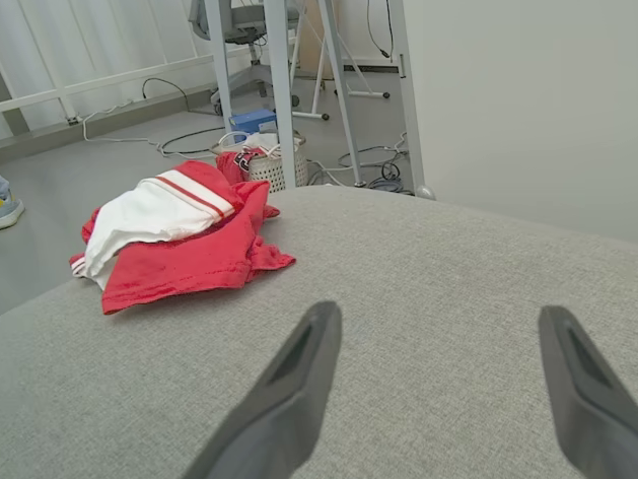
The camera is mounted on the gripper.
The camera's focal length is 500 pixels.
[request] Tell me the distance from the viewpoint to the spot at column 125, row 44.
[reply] Around 3.16 meters.
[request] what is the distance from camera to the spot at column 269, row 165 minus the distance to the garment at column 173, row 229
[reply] It's 1.19 meters farther away.
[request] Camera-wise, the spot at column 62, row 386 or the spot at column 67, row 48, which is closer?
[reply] That would be the spot at column 62, row 386.
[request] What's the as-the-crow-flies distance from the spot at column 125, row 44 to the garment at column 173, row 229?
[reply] Around 3.12 meters.
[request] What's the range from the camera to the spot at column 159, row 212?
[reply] About 0.46 meters.
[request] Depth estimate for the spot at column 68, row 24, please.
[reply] I'd say 2.97 meters.
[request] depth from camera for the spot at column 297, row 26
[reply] Around 2.82 meters.
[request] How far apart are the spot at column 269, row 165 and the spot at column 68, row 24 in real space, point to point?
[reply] I get 2.01 meters.
